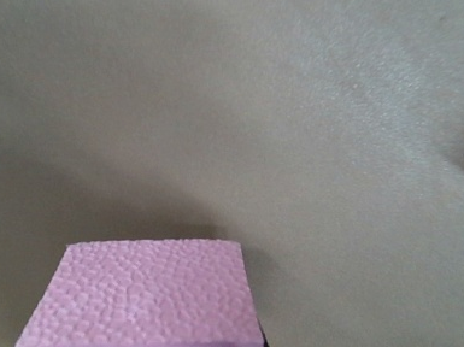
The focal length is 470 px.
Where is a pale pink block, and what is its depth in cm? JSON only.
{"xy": [140, 343], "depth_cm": 10.7}
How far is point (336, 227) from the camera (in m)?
0.175
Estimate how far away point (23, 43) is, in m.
0.166
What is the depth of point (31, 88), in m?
0.169
